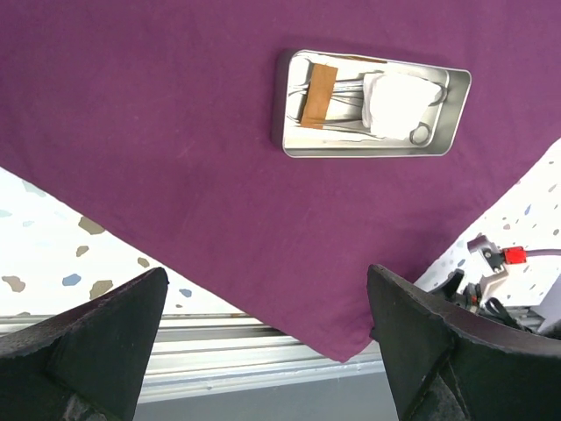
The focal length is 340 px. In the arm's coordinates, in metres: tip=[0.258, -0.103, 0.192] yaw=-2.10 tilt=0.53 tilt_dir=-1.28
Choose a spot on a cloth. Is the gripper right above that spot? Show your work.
Cloth: at (137, 103)
Going straight down, the gripper lands at: (198, 155)
Error right in the picture ≈ -0.042 m
Error up in the picture ≈ 0.046 m
Picture right, in the arm's axes = (cos(yaw), sin(yaw)) = (cos(-2.10), sin(-2.10)) = (-0.505, -0.863)
Picture up, in the arm's axes = (-sin(yaw), cos(yaw)) = (0.863, -0.505)
Move = error right × picture right + error up × picture up = -0.042 × (-0.505, -0.863) + 0.046 × (0.863, -0.505) = (0.061, 0.013) m
Goal = tip + move = (0.258, -0.103) + (0.061, 0.013) = (0.319, -0.090) m
Distance to move = √(0.061² + 0.013²) = 0.062 m
Lined up (within 0.02 m)? 0.062 ≥ 0.02, so no
